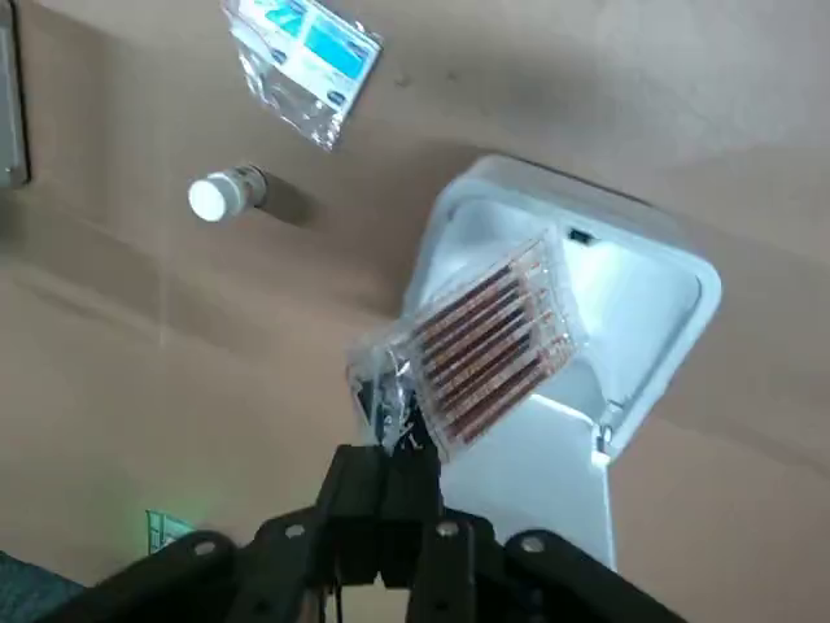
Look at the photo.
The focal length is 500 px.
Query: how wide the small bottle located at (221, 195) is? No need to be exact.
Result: 3 centimetres
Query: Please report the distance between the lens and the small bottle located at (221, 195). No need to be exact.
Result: 35 centimetres
